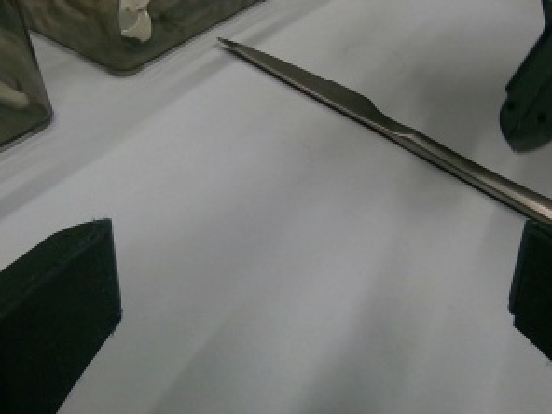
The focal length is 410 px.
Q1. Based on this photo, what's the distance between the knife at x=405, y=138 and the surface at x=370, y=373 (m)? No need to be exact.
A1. 0.12 m

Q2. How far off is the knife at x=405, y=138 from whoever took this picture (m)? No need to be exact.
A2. 0.20 m

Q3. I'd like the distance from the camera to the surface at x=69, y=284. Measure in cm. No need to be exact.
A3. 7 cm

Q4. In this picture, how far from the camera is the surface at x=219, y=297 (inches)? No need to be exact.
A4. 6 in

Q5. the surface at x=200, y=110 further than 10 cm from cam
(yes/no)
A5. Yes

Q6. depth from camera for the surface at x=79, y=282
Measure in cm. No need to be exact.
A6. 7 cm

